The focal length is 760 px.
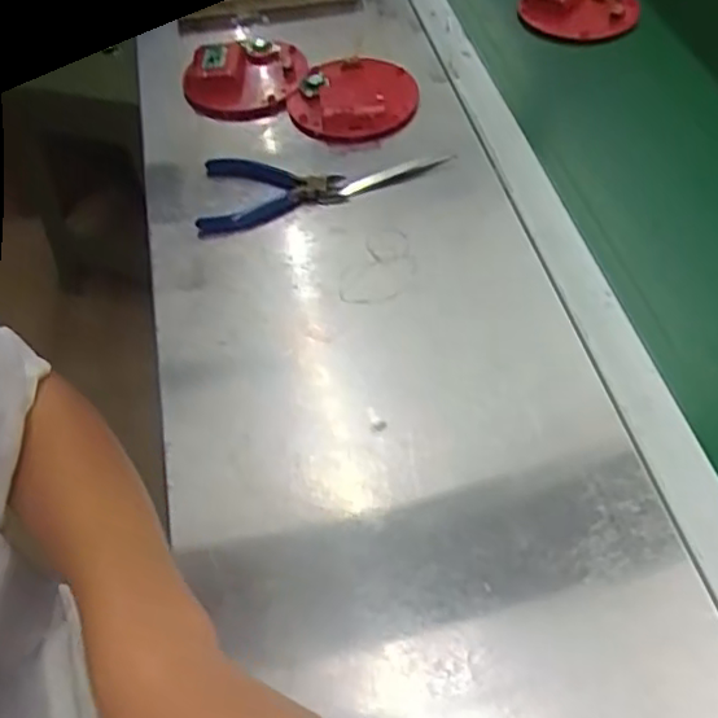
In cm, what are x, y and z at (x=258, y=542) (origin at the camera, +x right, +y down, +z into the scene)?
(-6.1, 11.1, 46.3)

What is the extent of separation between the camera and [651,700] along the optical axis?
39.4 cm

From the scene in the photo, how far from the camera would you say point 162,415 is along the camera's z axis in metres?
0.51

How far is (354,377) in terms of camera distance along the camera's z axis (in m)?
0.53

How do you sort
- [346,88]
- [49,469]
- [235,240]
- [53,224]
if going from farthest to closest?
[53,224] → [346,88] → [235,240] → [49,469]

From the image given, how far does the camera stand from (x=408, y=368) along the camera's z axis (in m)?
0.54

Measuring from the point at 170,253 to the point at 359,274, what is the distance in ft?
0.51

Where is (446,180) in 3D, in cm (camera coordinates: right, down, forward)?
(7.4, -15.1, 64.7)

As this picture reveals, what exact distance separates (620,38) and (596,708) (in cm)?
61.0

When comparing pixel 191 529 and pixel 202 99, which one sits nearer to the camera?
pixel 191 529

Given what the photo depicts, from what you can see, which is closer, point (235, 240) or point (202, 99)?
point (235, 240)

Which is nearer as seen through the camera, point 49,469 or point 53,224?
point 49,469

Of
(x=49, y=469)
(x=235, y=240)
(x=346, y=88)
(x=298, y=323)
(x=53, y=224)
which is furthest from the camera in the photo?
(x=53, y=224)

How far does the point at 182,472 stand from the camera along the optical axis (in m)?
0.49

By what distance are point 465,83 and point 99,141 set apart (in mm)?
608

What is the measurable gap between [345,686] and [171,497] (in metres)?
0.16

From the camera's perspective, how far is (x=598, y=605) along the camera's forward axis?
16.82 inches

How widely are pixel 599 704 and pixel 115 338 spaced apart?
121.0 centimetres

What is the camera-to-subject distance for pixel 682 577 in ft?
1.42

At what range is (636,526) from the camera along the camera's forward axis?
1.481ft

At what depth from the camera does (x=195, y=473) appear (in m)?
0.49

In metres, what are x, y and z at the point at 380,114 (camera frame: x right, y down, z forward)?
(0.019, -0.217, 0.680)

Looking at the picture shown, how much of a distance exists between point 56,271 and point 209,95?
85.4 centimetres
